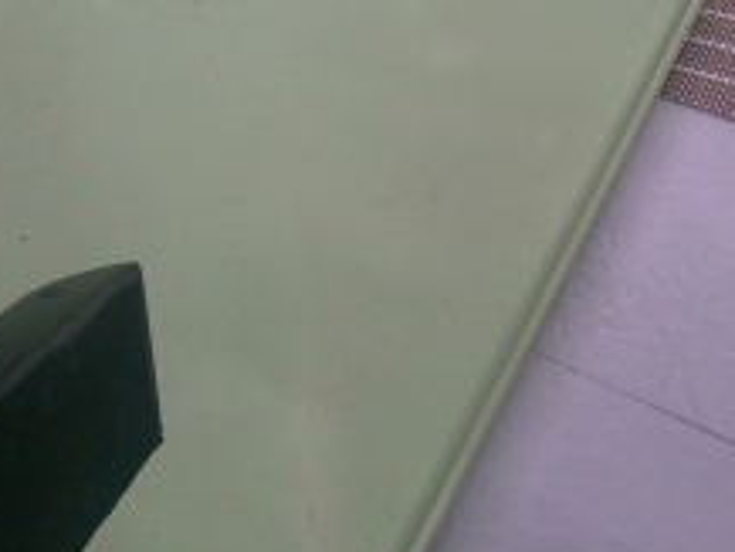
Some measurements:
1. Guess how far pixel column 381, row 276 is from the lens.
20.4 centimeters.
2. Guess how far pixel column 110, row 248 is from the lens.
22.8 centimeters.
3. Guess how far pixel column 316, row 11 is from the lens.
25.5 centimeters.
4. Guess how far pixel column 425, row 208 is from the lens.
21.0 centimeters.
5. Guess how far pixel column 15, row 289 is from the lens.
22.9 centimeters.
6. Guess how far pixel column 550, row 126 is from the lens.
21.2 centimeters.
